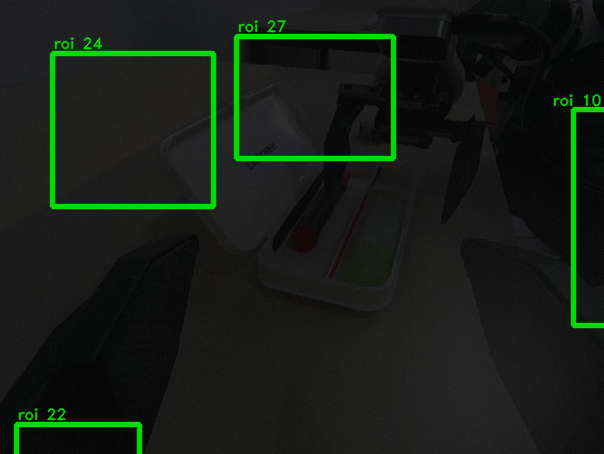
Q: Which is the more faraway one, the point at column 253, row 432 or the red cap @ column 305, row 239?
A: The red cap @ column 305, row 239.
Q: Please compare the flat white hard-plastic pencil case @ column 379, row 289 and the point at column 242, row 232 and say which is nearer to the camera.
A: That would be the flat white hard-plastic pencil case @ column 379, row 289.
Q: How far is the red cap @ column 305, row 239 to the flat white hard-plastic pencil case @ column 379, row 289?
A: The distance is about 0.075 m.
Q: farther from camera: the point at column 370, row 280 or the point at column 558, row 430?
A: the point at column 370, row 280
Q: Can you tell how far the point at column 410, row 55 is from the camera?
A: It's roughly 0.255 m from the lens.
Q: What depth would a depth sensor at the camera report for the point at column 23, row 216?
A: Maybe 0.327 m.
